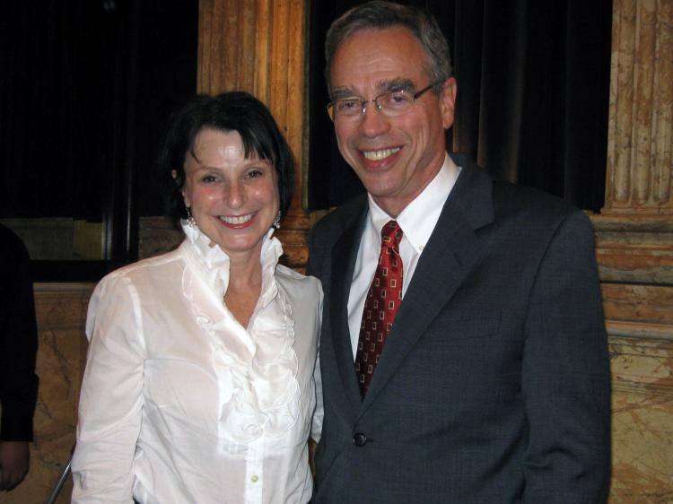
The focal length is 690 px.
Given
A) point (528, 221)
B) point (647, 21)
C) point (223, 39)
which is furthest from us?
point (223, 39)

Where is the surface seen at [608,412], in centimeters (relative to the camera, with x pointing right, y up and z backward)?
(54, -32, -137)

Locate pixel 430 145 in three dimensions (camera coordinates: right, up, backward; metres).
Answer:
(0.22, 0.25, -1.66)

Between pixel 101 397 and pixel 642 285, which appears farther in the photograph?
pixel 642 285

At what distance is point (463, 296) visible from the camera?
144 centimetres

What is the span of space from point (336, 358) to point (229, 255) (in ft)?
1.24

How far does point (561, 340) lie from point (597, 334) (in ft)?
0.26

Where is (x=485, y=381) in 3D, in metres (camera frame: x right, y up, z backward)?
(0.30, -0.26, -1.39)

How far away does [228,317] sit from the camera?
5.25 feet

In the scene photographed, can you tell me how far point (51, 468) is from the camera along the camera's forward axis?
4.04 metres

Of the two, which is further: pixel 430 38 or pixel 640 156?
pixel 640 156

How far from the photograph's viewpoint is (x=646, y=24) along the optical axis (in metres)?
2.61

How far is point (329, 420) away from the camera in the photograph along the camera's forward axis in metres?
1.62

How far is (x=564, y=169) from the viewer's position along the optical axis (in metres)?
2.97

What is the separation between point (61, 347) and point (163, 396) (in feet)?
9.59

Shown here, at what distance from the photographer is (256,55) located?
12.6 feet

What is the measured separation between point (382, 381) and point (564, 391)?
0.36 metres

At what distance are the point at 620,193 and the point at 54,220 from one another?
360cm

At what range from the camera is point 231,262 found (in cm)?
176

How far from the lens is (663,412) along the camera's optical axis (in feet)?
8.46

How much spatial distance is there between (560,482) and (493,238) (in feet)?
1.64

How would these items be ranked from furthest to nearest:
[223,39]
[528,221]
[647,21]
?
[223,39]
[647,21]
[528,221]
